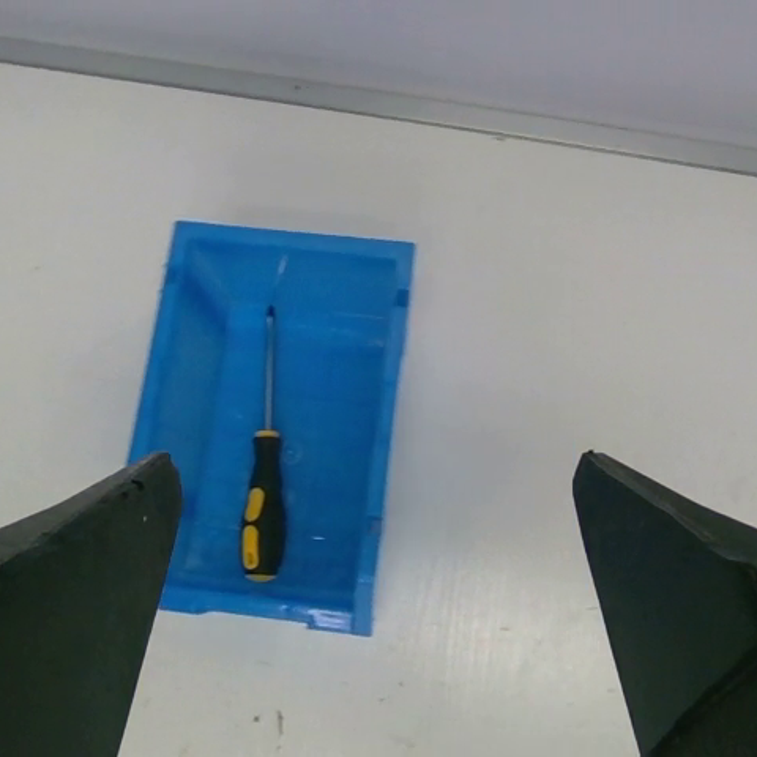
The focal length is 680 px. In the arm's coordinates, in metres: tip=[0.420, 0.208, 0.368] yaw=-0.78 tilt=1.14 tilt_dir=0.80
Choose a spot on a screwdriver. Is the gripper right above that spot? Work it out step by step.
Screwdriver: at (264, 511)
Going straight down, the gripper lands at: (387, 525)
Gap right in the image: about -0.085 m
Gap up in the image: about 0.014 m
Image right, in the arm's axes = (cos(yaw), sin(yaw)) = (cos(-0.78), sin(-0.78)) = (0.711, -0.703)
Image up, in the arm's axes = (-sin(yaw), cos(yaw)) = (0.703, 0.711)
Move = gap right * image right + gap up * image up = -0.085 * (0.711, -0.703) + 0.014 * (0.703, 0.711) = (-0.051, 0.070) m
Target = tip + move = (0.420, 0.208) + (-0.051, 0.070) = (0.369, 0.278) m
Length of the move = sqrt((-0.051)^2 + 0.070^2) = 0.087 m
Lined up (within 0.02 m)? 0.087 >= 0.02, so no
